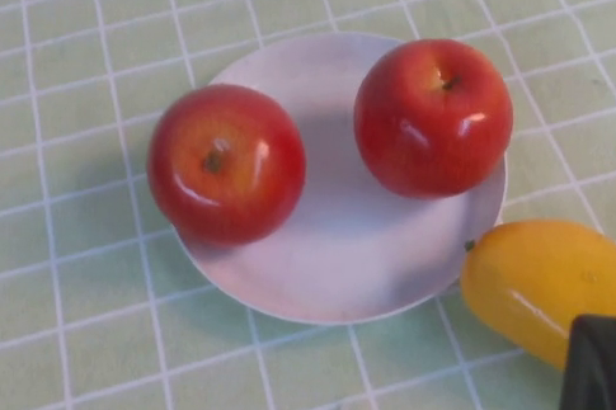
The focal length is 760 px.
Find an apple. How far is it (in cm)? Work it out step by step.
Position in the image: (226, 164)
Endpoints: (226, 84), (226, 245)
Apparent size = 245 − 84 = 161 px
True size ≈ 7.9 cm
Distance from the camera = focal length × true size ÷ apparent size = 760 × 7.9 ÷ 161 = 37.3 cm
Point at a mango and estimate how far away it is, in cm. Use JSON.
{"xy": [536, 272], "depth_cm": 34.1}
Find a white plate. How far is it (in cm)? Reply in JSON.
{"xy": [361, 253], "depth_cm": 40.9}
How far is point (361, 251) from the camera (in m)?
0.41
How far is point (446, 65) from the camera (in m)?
0.37
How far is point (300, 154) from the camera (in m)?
0.38
